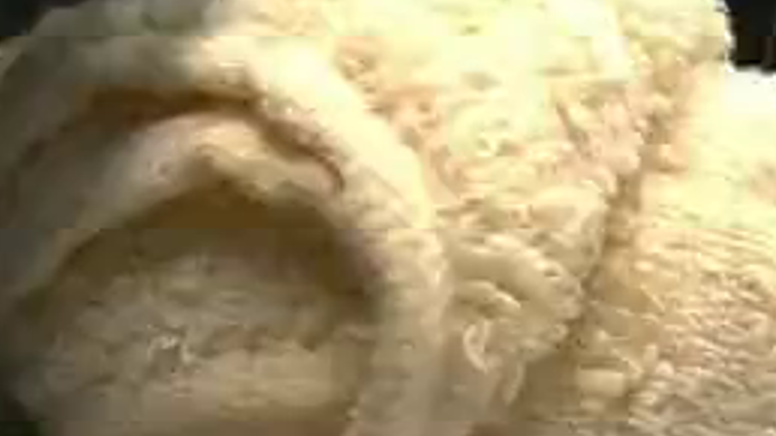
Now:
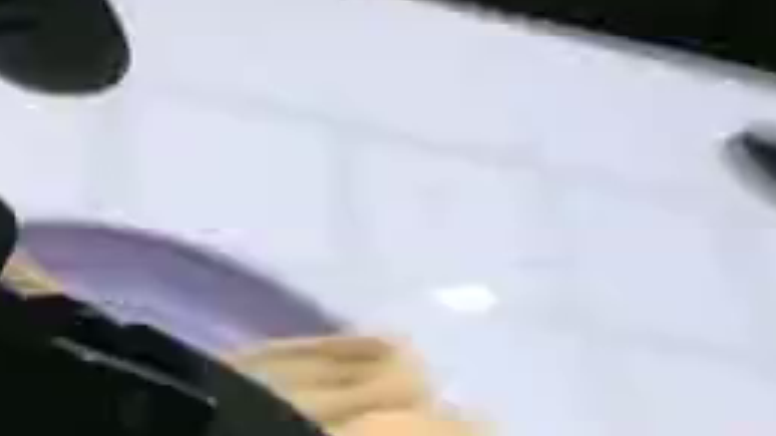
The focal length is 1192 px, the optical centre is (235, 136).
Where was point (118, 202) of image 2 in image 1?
hidden
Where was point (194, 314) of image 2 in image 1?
out of view
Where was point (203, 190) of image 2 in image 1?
hidden
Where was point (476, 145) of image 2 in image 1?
hidden
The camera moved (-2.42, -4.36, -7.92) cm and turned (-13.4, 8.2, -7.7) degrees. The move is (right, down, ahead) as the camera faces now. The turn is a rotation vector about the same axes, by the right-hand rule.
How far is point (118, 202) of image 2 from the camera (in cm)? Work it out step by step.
Match in image 1: hidden, so can't triangulate
Depth by eye: about 40.9 cm
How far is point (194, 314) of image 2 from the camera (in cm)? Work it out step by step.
Match in image 1: out of view, so can't triangulate
Depth by eye: about 35.2 cm
